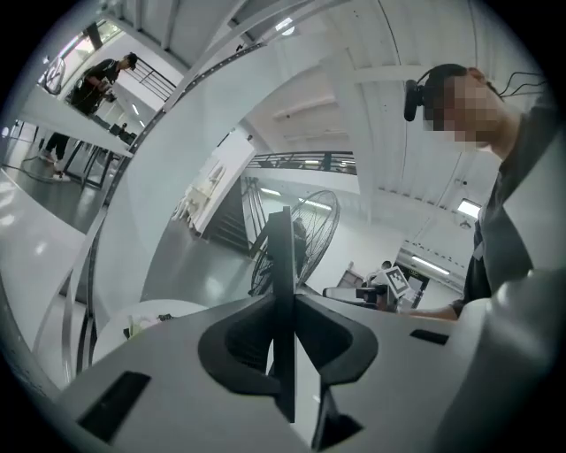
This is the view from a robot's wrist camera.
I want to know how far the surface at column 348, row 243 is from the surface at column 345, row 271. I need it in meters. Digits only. 0.68
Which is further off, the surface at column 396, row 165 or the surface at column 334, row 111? surface at column 334, row 111
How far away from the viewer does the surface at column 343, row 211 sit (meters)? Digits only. 3.51
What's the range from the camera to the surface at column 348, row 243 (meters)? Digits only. 3.11
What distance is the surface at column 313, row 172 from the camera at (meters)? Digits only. 3.17
